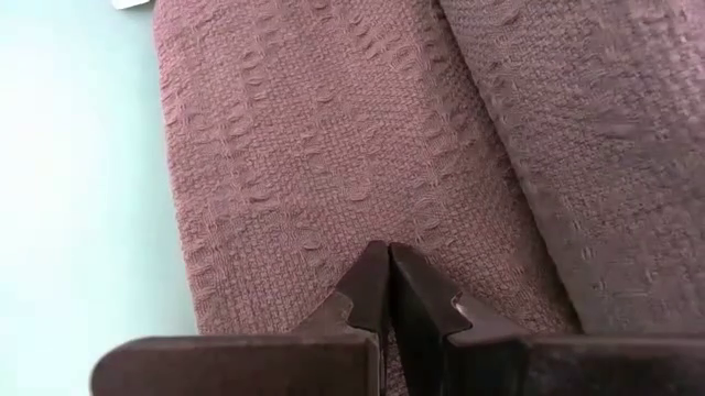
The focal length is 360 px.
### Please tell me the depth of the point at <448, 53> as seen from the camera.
about 115 millimeters

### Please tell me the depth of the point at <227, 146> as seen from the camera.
about 119 millimeters

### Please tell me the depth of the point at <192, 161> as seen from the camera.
about 119 millimeters

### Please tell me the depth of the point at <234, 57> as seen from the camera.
about 123 millimeters

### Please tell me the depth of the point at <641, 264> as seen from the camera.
about 81 millimeters

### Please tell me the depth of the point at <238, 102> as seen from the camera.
about 121 millimeters

